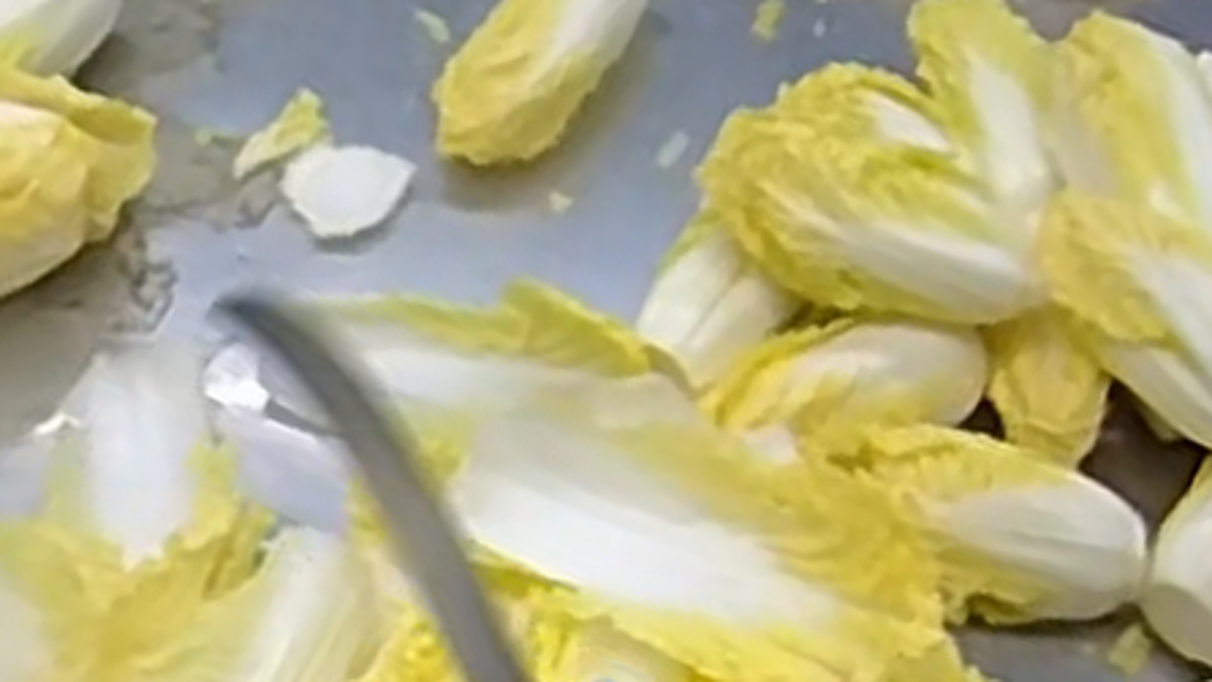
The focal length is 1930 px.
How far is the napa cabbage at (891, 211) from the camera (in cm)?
67.2
